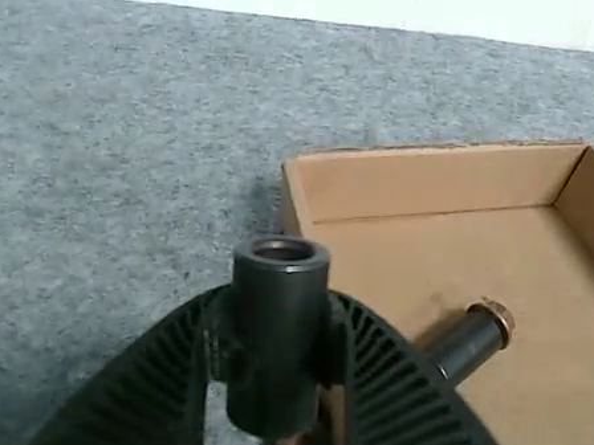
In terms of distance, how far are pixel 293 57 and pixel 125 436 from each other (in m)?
0.33

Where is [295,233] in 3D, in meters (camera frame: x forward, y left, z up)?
(0.230, 0.001, -0.004)

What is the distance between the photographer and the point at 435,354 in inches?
8.51

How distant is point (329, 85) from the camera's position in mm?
367

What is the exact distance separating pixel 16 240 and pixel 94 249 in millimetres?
32

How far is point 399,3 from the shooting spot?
42.0cm

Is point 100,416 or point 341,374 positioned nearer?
point 100,416

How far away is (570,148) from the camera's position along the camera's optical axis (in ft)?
0.90

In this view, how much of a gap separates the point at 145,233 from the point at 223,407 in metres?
0.09

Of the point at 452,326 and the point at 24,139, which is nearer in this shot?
the point at 452,326

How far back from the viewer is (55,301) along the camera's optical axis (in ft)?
0.77

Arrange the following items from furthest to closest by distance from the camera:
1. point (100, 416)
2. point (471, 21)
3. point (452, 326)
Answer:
point (471, 21)
point (452, 326)
point (100, 416)

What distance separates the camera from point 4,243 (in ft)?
0.82

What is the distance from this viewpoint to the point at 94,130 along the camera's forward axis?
12.21 inches

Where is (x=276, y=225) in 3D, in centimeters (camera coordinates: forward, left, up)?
(27.4, 0.9, -0.1)

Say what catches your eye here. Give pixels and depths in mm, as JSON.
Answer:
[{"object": "sleeve", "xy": [283, 270], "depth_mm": 108}]

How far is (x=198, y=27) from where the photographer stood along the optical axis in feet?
1.32

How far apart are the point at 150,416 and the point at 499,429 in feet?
0.53
